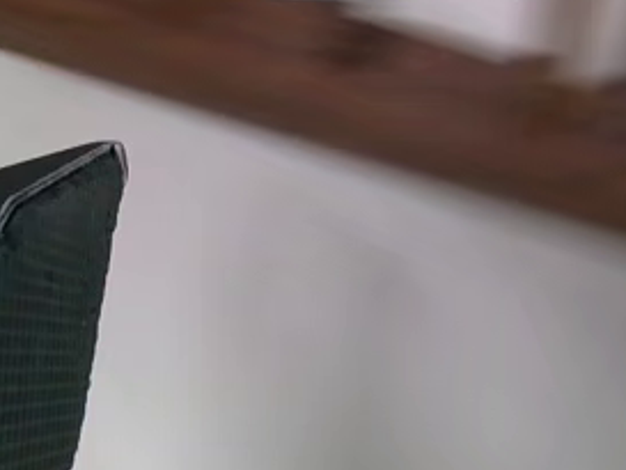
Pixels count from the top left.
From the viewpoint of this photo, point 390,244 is 18 cm away.
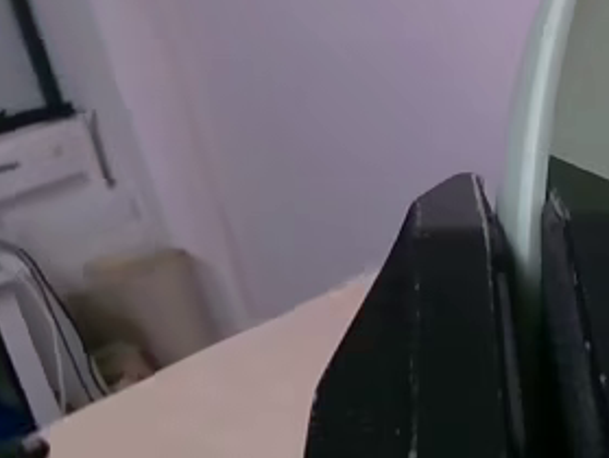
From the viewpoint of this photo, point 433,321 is 7 cm away.
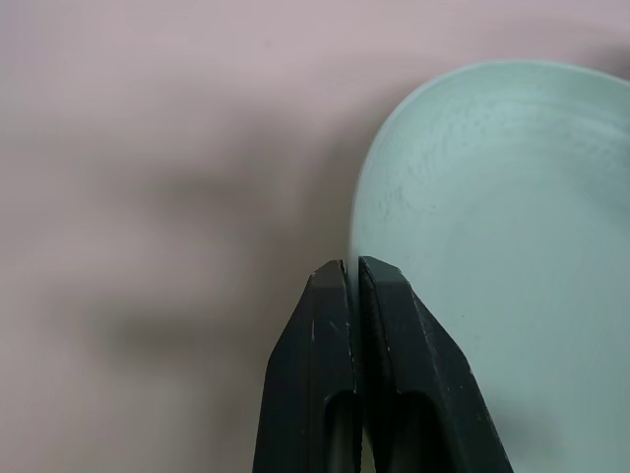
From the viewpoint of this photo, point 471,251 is 13 cm away.
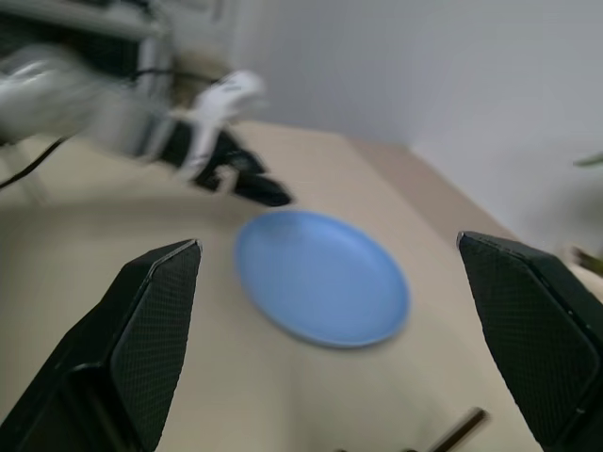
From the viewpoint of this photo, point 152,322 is 7 cm away.
